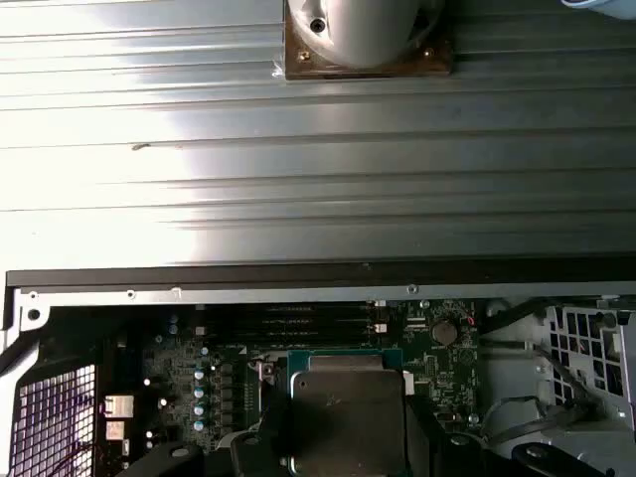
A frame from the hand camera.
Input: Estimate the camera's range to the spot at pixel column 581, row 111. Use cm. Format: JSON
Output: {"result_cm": 36.5}
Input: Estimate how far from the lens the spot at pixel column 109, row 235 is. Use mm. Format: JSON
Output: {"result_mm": 369}
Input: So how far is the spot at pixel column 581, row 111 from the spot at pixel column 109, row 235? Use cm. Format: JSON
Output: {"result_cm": 46.0}
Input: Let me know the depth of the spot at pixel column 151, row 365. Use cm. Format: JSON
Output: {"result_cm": 33.5}
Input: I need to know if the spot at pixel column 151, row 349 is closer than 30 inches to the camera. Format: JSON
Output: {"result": true}
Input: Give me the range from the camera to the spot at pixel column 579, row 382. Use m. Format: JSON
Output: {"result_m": 0.292}
